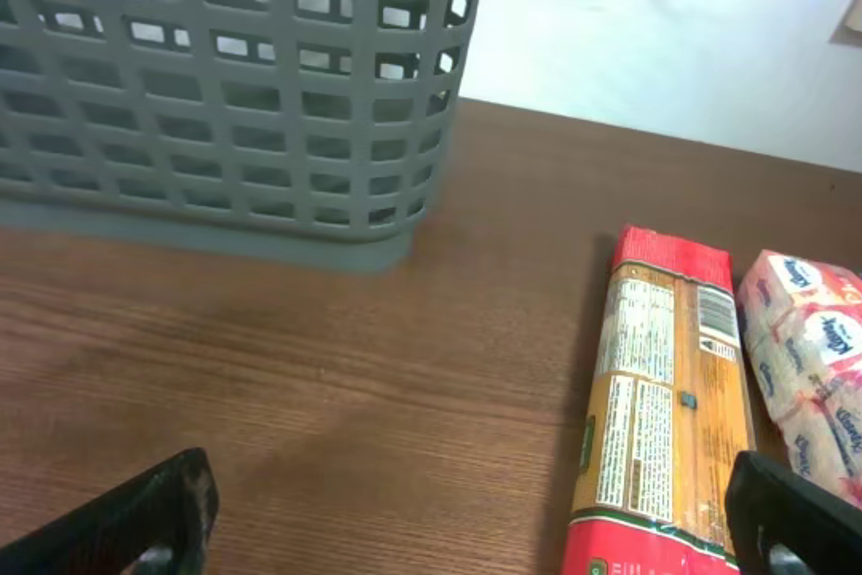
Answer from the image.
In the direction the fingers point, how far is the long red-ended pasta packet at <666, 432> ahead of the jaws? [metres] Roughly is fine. About 0.13 m.
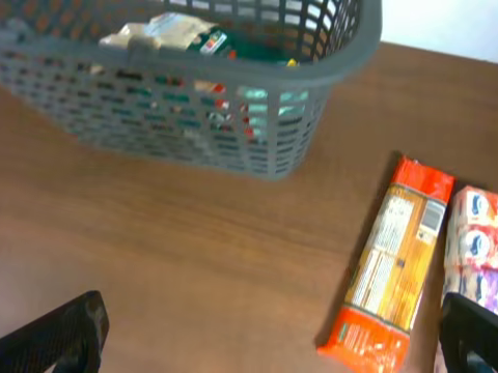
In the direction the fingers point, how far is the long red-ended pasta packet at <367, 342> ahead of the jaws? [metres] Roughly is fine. About 0.21 m.
